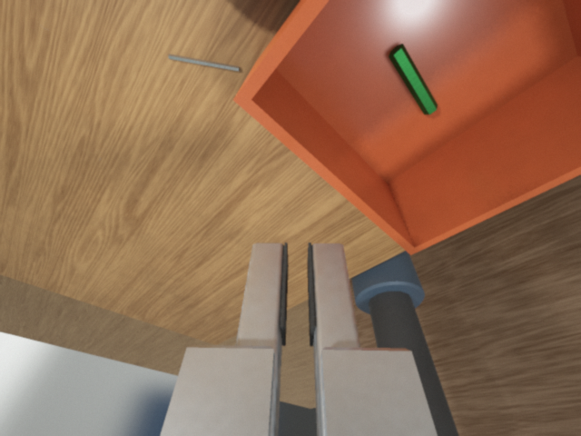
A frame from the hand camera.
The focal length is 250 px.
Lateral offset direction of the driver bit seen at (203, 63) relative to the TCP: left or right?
left
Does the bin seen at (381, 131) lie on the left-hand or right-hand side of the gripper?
right
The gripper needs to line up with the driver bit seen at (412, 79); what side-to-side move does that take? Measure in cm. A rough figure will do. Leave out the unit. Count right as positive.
7
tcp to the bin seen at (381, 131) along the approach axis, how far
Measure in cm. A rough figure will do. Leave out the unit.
13
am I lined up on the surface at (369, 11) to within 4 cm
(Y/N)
N
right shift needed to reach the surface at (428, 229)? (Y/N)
Y
